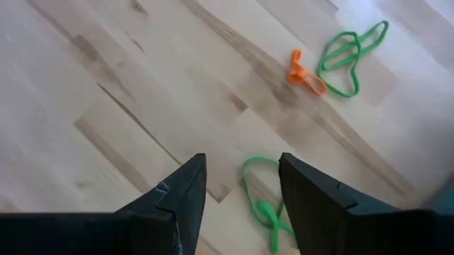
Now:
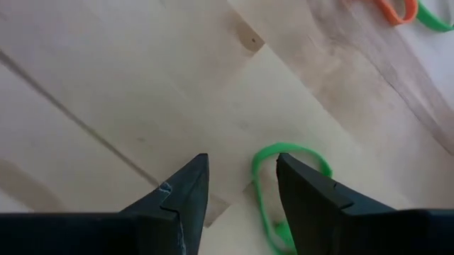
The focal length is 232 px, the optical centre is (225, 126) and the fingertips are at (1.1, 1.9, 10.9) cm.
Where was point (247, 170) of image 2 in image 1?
[238, 171]
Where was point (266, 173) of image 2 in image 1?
[252, 173]
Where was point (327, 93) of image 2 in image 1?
[283, 130]
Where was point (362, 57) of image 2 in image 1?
[302, 112]
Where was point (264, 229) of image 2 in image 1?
[251, 207]
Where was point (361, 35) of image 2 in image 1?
[300, 101]
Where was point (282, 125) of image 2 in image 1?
[258, 147]
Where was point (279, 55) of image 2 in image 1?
[255, 112]
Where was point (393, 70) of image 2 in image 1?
[321, 118]
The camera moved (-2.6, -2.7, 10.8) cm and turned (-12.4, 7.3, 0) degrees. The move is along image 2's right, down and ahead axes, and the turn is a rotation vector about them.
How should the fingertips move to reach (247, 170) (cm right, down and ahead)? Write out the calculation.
In image 1: (238, 171)
Lens distortion: small
With the camera's turn undone = (238, 171) rotated by (12.4, -7.3, 0) degrees = (208, 120)
Shift in y = 120 - 170 = -50 px
Pixels from centre = 120 - 126 = -6 px
Depth = (focal length * move down - pixels from centre * move ahead) / shift = (232 * (-2.7) - (-6) * 10.8) / (-50) = (-626.4 - (-64.8)) / (-50) = -561.6 / (-50) = 11.2 cm
Right of the camera = (x - centre x) * depth / focal length = (247 - 225) * 11.2 / 232 = 1.1 cm
Down from the camera = (y - centre y) * depth / focal length = (170 - 126) * 11.2 / 232 = 2.1 cm
Offset = (right, down, depth) - fingertips = (1.1, 2.1, 11.2) - (1.1, 1.9, 10.9) = (0.0, 0.2, 0.3) cm
Is that point where the fingertips would close? yes
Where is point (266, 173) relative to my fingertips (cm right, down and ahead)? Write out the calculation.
In image 1: (252, 173)
Lens distortion: small
With the camera's turn undone = (252, 173) rotated by (12.4, -7.3, 0) degrees = (222, 122)
Shift in y = 122 - 173 = -51 px
Pixels from centre = 122 - 126 = -4 px
Depth = (focal length * move down - pixels from centre * move ahead) / shift = (232 * (-2.7) - (-4) * 10.8) / (-51) = (-626.4 - (-43.2)) / (-51) = -583.2 / (-51) = 11.4 cm
Right of the camera = (x - centre x) * depth / focal length = (266 - 225) * 11.4 / 232 = 2.0 cm
Down from the camera = (y - centre y) * depth / focal length = (173 - 126) * 11.4 / 232 = 2.3 cm
Offset = (right, down, depth) - fingertips = (2.0, 2.3, 11.4) - (1.1, 1.9, 10.9) = (0.9, 0.4, 0.5) cm
Is that point where the fingertips would close? yes
